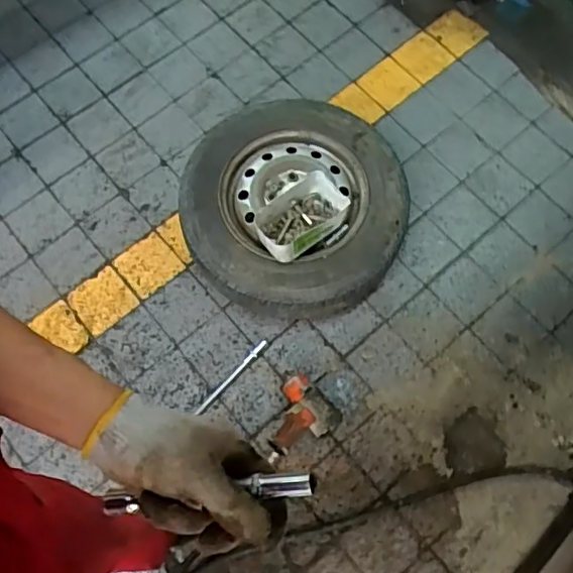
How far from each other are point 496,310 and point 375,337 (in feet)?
1.106

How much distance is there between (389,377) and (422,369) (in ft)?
0.289

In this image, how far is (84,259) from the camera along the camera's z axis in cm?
161.7

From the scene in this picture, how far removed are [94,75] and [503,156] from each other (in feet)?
4.210

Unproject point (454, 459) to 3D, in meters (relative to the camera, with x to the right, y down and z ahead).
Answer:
(0.416, 0.429, 1.429)

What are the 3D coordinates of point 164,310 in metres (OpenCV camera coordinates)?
(-0.330, 0.064, 1.565)

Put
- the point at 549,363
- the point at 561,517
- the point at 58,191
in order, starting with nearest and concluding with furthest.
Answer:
the point at 561,517, the point at 549,363, the point at 58,191

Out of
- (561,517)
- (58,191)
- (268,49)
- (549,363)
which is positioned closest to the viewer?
(561,517)

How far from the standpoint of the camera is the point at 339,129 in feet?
5.198

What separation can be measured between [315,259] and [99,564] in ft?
2.960

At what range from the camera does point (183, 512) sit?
43.7 centimetres

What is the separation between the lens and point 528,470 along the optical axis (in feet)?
4.617

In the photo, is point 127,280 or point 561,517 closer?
point 561,517

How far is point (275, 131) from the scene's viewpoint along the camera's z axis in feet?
5.228

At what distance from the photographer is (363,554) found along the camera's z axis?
4.428 feet

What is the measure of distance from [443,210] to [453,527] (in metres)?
0.849

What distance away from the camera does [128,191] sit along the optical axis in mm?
1690

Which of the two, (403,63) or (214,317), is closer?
(214,317)

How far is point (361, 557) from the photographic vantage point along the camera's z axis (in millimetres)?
1347

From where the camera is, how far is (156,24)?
1.873m

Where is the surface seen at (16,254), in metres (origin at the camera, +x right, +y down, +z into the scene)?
(-0.757, -0.089, 1.617)

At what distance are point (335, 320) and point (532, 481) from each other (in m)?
0.621

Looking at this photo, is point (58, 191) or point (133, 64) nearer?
point (58, 191)
